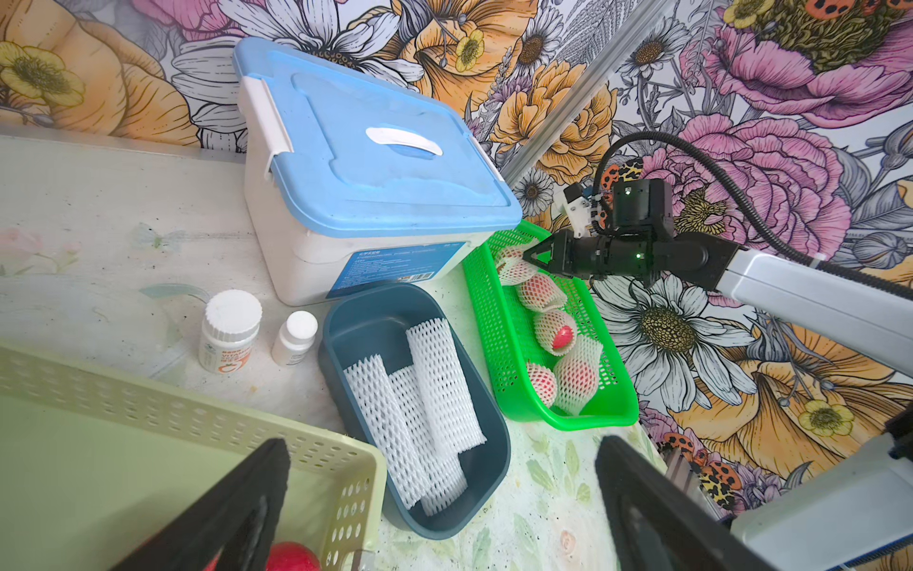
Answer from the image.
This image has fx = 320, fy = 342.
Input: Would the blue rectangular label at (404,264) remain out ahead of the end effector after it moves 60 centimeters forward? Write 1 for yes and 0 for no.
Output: 0
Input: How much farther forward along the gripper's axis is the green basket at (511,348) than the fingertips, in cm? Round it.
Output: 29 centimeters
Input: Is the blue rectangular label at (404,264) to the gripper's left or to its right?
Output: Left
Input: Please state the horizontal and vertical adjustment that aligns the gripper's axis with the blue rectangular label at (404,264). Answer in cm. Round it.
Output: 6 centimeters left / 9 centimeters down
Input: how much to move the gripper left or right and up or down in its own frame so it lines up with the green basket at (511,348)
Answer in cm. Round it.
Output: 9 centimeters right / 19 centimeters down
